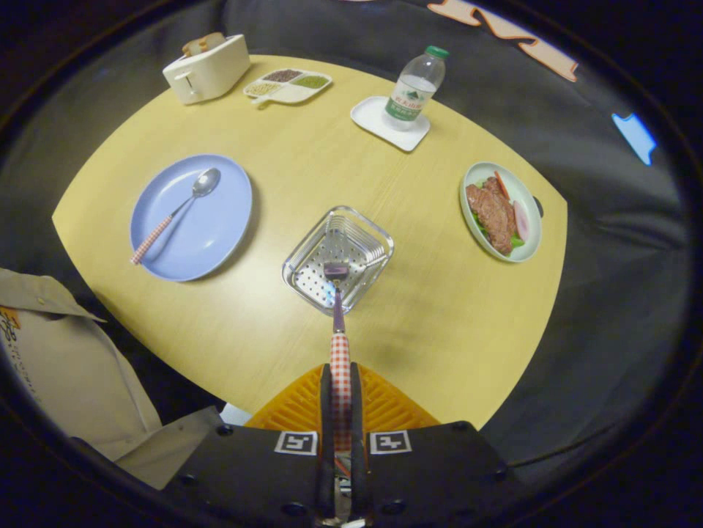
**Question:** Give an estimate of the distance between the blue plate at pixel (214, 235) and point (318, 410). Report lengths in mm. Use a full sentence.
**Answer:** The distance from the blue plate at pixel (214, 235) to point (318, 410) is 298 mm.

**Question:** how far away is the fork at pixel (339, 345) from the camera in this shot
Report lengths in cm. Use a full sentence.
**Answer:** The camera is separated from the fork at pixel (339, 345) by 14.6 cm.

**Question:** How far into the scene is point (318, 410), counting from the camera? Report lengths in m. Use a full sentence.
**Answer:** Along the camera's viewing axis, point (318, 410) is 0.087 m out.

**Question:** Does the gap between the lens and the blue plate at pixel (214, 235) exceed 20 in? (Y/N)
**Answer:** N

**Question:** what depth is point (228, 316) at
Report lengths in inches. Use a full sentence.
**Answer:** The camera is separated from point (228, 316) by 11.4 in.

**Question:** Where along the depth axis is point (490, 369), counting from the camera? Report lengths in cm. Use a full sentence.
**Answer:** In camera coordinates, point (490, 369) has a depth of 32.5 cm.

